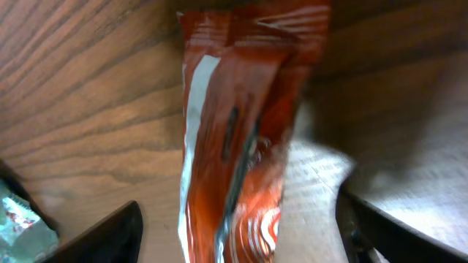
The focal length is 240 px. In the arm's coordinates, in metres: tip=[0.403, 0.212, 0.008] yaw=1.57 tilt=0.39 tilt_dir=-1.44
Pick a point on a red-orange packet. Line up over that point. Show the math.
Red-orange packet: at (254, 44)
Spot straight below the gripper: (231, 217)
Error right in the image ≈ 0.002 m
Error up in the image ≈ 0.064 m
Image right, in the arm's axes = (cos(yaw), sin(yaw)) = (cos(1.57), sin(1.57)) = (0.001, 1.000)
Image up, in the arm's axes = (-sin(yaw), cos(yaw)) = (-1.000, 0.001)
Move = error right × image right + error up × image up = 0.002 × (0.001, 1.000) + 0.064 × (-1.000, 0.001) = (-0.064, 0.002) m
Goal = tip + move = (0.403, 0.212) + (-0.064, 0.002) = (0.339, 0.214) m
Distance to move = √((-0.064)² + 0.002²) = 0.064 m
Lined up to begin with (within 0.02 m)? 0.064 ≥ 0.02, so no
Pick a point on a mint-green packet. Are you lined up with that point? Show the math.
Mint-green packet: at (28, 238)
Spot straight below the gripper: (231, 217)
Error right in the image ≈ -0.207 m
Error up in the image ≈ -0.116 m
Image right, in the arm's axes = (cos(yaw), sin(yaw)) = (cos(1.57), sin(1.57)) = (0.001, 1.000)
Image up, in the arm's axes = (-sin(yaw), cos(yaw)) = (-1.000, 0.001)
Move = error right × image right + error up × image up = -0.207 × (0.001, 1.000) + (-0.116) × (-1.000, 0.001) = (0.116, -0.207) m
Goal = tip + move = (0.403, 0.212) + (0.116, -0.207) = (0.519, 0.005) m
Distance to move = √(0.116² + (-0.207)²) = 0.237 m
Lined up (within 0.02 m)? 0.237 ≥ 0.02, so no
